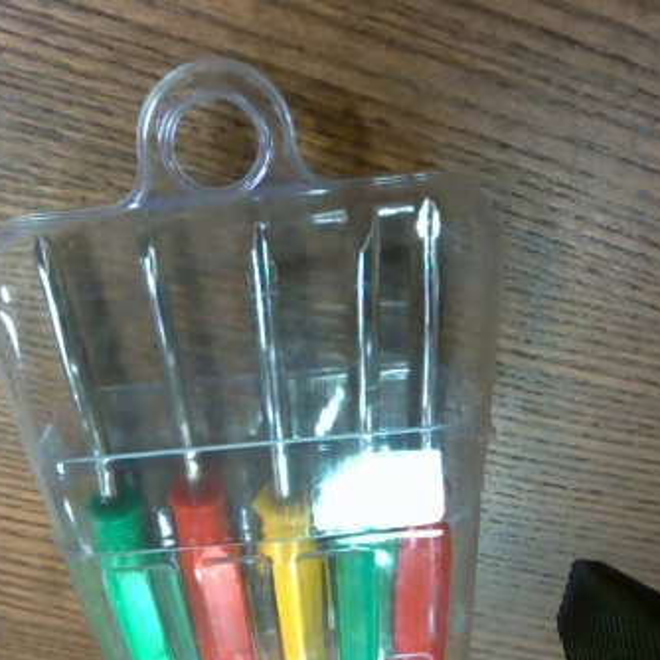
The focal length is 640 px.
### Is the screwdriver near (200, 496) within 0.021 metres of the gripper's line of approach? Reply YES or NO.
YES

### how far till the fingertips are even with the screwdriver near (200, 496)
Roughly 0.025 metres

